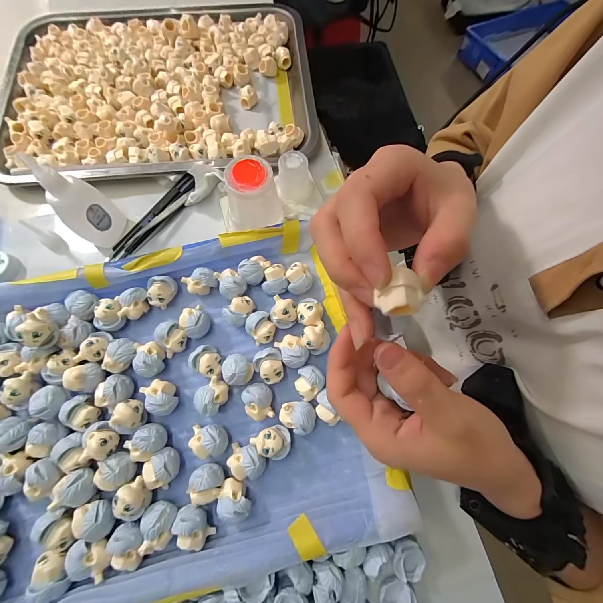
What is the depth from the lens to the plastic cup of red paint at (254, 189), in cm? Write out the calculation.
Edge pixels: (243, 157), (258, 229)
Physical size across the line of sight ≈ 6.5 cm
Size in pixels = sqrt((258 - 243)^2 + (229 - 157)^2) = 74 px
Focal length ≈ 290 px
Depth = focal length * physical size / size in pixels = 290 * 6.5 / 74 = 25.5 cm
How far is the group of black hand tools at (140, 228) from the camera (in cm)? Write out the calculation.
Edge pixels: (192, 175), (108, 261)
Physical size across the line of sight ≈ 12.3 cm
Size in pixels = sqrt((192 - 108)^2 + (261 - 175)^2) = 120 px
Depth = focal length * physical size / size in pixels = 290 * 12.3 / 120 = 29.7 cm
